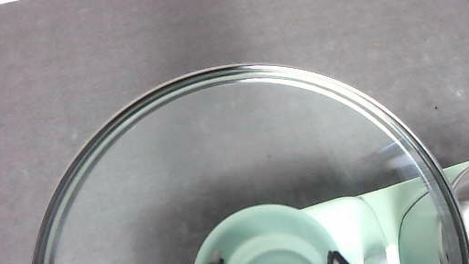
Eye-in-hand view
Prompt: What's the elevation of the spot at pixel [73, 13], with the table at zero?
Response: 0.0 inches

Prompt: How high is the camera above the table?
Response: 18.1 inches

